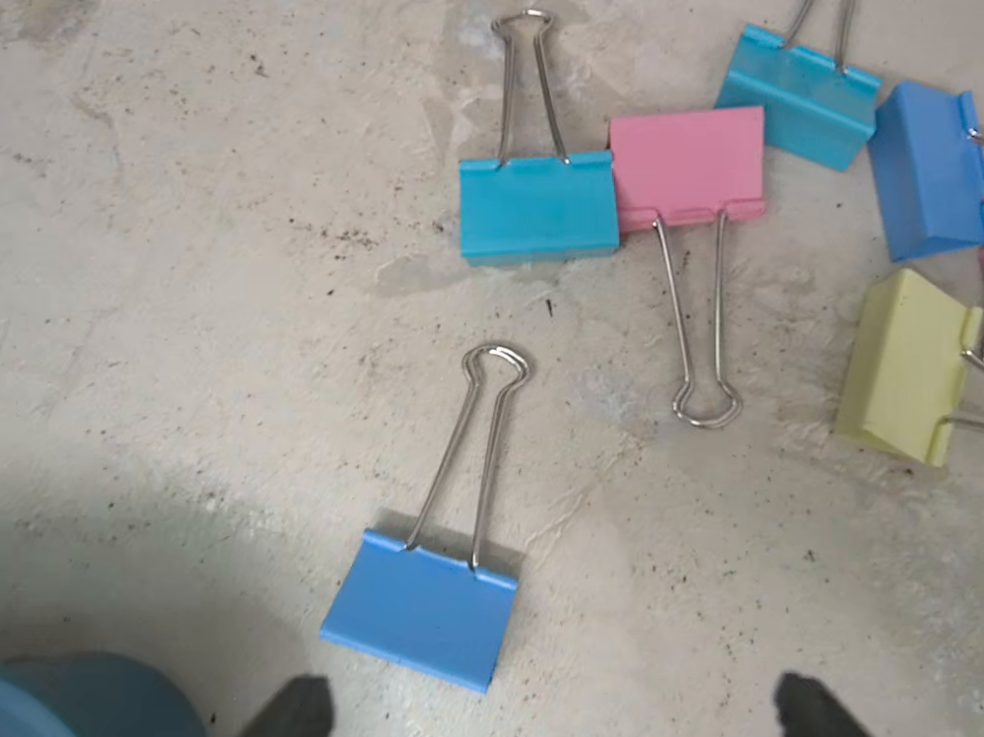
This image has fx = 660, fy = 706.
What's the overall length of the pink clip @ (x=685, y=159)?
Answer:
around 2 inches
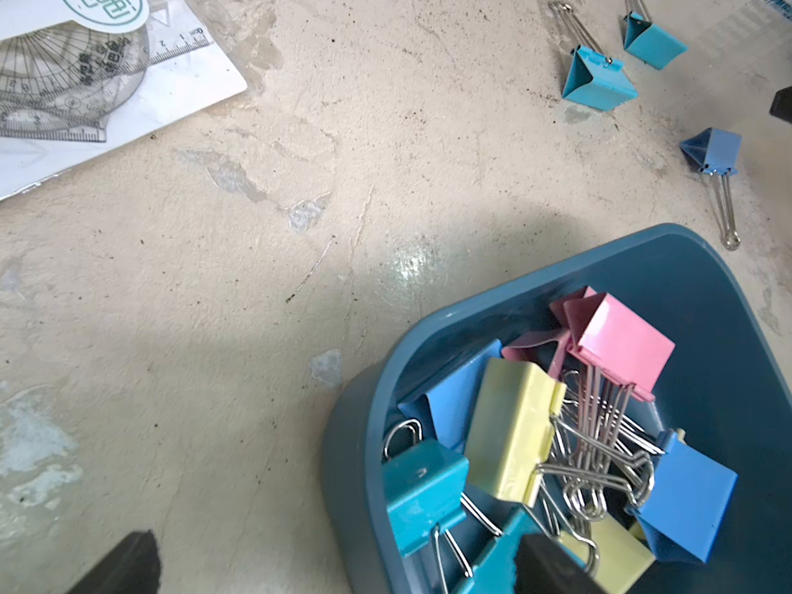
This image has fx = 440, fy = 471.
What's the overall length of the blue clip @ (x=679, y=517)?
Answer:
around 2 inches
